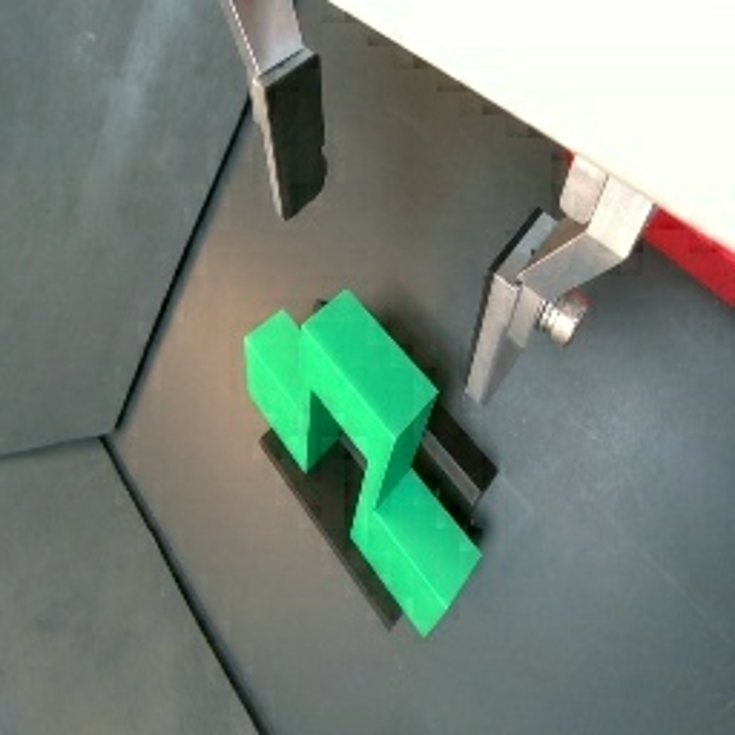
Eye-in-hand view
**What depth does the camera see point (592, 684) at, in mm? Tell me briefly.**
It's 237 mm away.

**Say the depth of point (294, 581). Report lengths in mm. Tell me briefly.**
The camera is 325 mm from point (294, 581).

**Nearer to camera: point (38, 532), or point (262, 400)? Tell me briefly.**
Point (262, 400) is closer.

